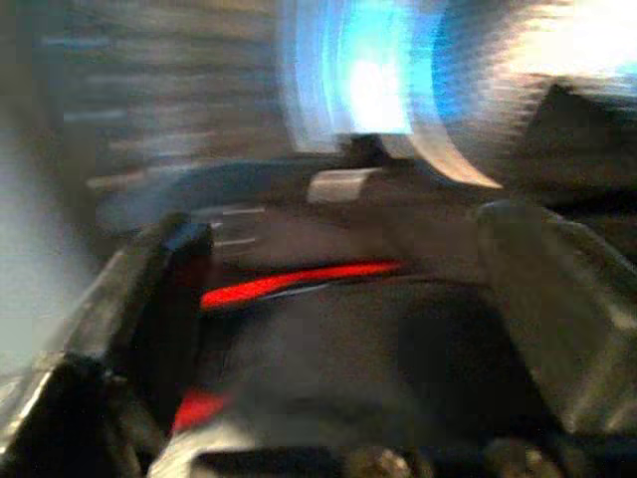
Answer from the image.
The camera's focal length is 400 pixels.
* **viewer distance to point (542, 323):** 7.5 centimetres
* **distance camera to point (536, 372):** 8.0 centimetres
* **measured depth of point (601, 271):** 6.4 centimetres
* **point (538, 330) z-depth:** 7.6 centimetres
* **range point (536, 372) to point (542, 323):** 1.2 centimetres
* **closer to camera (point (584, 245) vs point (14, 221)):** Point (584, 245)
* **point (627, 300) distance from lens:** 6.0 centimetres
